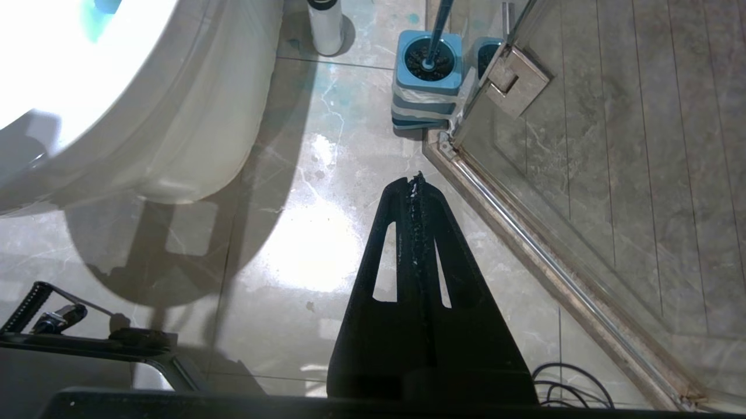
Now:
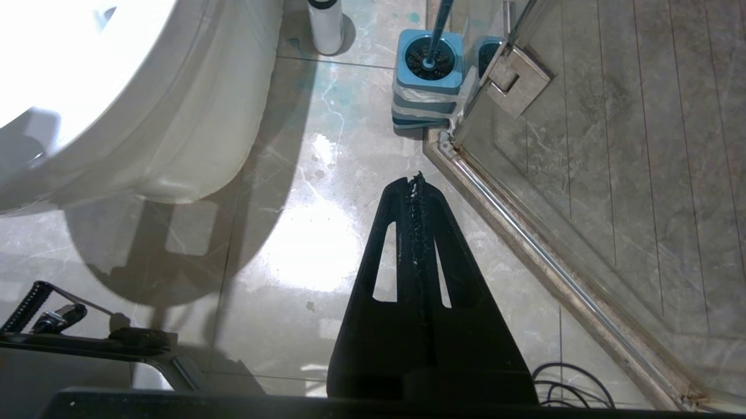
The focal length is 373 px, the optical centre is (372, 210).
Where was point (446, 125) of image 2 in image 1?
[446, 126]
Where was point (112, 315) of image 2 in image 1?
[112, 316]
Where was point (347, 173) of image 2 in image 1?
[347, 174]
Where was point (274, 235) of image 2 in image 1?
[274, 236]
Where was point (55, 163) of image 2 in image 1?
[56, 163]
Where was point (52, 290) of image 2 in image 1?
[52, 290]
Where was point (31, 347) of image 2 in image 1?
[32, 347]
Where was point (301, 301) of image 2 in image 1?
[301, 302]
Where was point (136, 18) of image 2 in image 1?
[137, 20]
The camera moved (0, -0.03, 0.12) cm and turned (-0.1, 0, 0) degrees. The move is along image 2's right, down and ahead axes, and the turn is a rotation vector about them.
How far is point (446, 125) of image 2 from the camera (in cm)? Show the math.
In image 1: (446, 126)
Lens distortion: small
Corrected for the turn = (446, 126) rotated by (0.1, 0, 0) degrees = (446, 125)
Parallax in x = 446 - 446 = 0 px, too small to triangulate
Depth by eye: about 69.3 cm
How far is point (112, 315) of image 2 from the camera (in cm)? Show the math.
In image 1: (112, 316)
Lens distortion: small
Corrected for the turn = (112, 316) rotated by (0.1, 0, 0) degrees = (112, 315)
Parallax in x = 112 - 112 = 0 px, too small to triangulate
Depth by eye: about 62.0 cm
